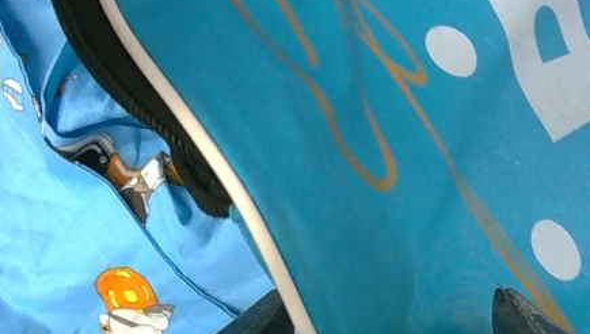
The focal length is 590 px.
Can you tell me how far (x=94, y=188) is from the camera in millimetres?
319

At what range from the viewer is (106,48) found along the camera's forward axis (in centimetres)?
13.9

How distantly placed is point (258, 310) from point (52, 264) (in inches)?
9.32

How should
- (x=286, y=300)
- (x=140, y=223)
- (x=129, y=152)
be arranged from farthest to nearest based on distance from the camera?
(x=129, y=152)
(x=140, y=223)
(x=286, y=300)

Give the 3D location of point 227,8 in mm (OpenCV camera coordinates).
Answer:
(-15, -38, 153)

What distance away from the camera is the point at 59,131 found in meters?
0.31

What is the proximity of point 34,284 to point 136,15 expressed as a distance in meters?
0.24

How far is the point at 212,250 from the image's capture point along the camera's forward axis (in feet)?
0.97

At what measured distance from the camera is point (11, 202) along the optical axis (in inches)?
13.51

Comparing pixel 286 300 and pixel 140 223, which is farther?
pixel 140 223

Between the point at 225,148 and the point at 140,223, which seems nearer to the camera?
the point at 225,148

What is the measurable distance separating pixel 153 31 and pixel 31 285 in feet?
0.79

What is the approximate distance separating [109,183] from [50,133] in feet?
0.11

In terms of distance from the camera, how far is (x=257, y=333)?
109 millimetres

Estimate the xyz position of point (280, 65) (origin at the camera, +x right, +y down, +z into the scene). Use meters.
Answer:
(-0.003, -0.025, 0.153)

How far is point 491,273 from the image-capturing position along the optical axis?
0.14 metres

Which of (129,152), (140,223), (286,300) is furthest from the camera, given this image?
(129,152)

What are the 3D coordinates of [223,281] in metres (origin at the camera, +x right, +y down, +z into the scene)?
(-0.035, 0.058, 0.299)

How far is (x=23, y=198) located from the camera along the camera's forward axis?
0.34 metres

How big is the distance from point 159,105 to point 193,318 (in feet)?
0.66

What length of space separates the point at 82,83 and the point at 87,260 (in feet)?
0.29

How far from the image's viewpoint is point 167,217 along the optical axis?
29.9 centimetres
